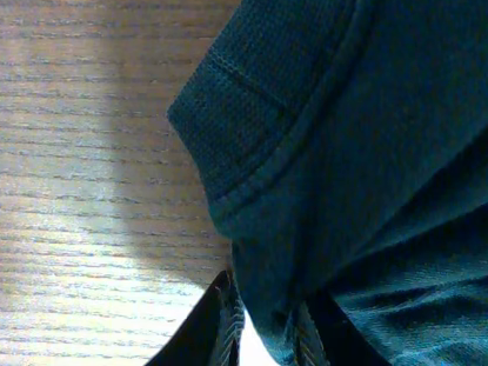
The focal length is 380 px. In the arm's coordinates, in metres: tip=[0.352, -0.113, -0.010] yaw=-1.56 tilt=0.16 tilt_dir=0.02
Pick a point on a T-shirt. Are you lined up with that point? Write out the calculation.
T-shirt: at (405, 112)
Going straight down, the gripper lands at: (261, 289)
Error right in the image ≈ 0.030 m
Error up in the image ≈ 0.045 m
Image right, in the arm's axes = (cos(yaw), sin(yaw)) = (cos(-1.56), sin(-1.56)) = (0.011, -1.000)
Image up, in the arm's axes = (-sin(yaw), cos(yaw)) = (1.000, 0.011)
Move = error right * image right + error up * image up = 0.030 * (0.011, -1.000) + 0.045 * (1.000, 0.011) = (0.045, -0.030) m
Target = tip + move = (0.352, -0.113) + (0.045, -0.030) = (0.397, -0.143) m
Distance to move = sqrt(0.045^2 + (-0.030)^2) = 0.054 m
Lined up (within 0.02 m)? 0.054 >= 0.02, so no
